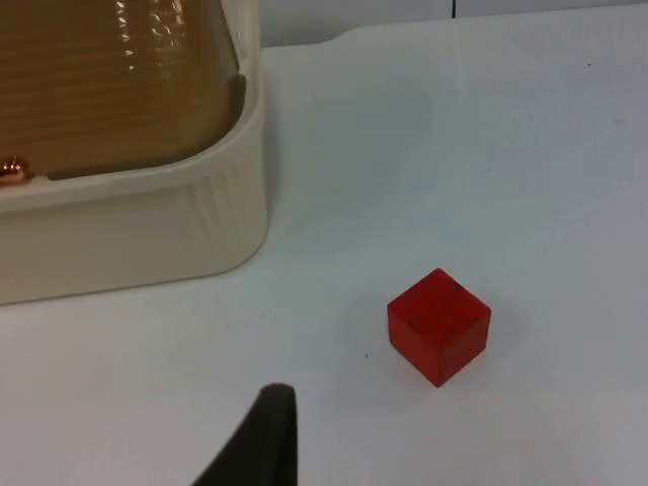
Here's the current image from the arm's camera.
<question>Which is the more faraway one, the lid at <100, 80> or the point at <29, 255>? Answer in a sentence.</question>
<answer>Of the lid at <100, 80> and the point at <29, 255>, the one sitting further away is the point at <29, 255>.</answer>
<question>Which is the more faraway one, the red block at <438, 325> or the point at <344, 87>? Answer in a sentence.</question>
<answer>Of the red block at <438, 325> and the point at <344, 87>, the one sitting further away is the point at <344, 87>.</answer>
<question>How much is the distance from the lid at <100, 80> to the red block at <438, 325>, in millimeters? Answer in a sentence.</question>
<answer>The real-world distance between the lid at <100, 80> and the red block at <438, 325> is approximately 262 mm.</answer>
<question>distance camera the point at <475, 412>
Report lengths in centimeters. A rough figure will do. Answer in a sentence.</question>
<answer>Seen from the camera, the point at <475, 412> lies at a depth of 41 cm.</answer>
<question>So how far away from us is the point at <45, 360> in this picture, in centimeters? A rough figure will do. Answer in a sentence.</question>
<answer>The point at <45, 360> is at a depth of 47 cm.</answer>
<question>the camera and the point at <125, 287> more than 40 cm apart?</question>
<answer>Yes</answer>
